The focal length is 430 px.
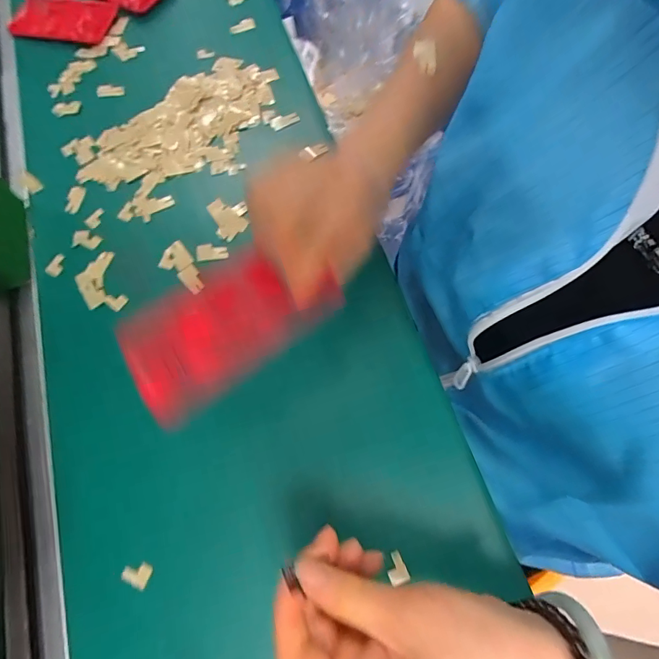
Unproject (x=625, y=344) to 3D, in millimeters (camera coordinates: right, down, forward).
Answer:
(127, 6, 189)

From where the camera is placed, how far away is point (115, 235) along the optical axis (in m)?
0.385

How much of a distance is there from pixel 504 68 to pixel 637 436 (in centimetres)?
19.8

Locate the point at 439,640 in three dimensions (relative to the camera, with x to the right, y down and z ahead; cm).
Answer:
(4.5, 12.8, 18.3)

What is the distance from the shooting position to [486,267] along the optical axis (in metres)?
0.245

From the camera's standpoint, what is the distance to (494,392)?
0.279m

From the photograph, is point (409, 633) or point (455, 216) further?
point (455, 216)

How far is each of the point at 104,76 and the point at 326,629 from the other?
21.55 inches

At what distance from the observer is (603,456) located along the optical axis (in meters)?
0.219

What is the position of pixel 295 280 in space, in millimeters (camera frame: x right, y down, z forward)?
(-19, -27, 230)

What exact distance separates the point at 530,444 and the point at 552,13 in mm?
234

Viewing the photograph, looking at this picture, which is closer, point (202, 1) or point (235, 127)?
point (235, 127)

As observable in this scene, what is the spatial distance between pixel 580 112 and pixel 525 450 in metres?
0.195

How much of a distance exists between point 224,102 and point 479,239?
318mm

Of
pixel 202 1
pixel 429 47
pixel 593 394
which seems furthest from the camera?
pixel 202 1

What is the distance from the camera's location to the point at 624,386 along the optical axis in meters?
0.194

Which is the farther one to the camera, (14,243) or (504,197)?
(14,243)

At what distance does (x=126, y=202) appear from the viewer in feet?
1.304

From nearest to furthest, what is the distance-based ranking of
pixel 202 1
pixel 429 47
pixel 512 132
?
1. pixel 512 132
2. pixel 429 47
3. pixel 202 1

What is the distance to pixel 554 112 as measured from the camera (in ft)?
0.683

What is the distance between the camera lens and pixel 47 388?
345mm

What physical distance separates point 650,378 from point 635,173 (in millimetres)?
86

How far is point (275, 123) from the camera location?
0.420 metres
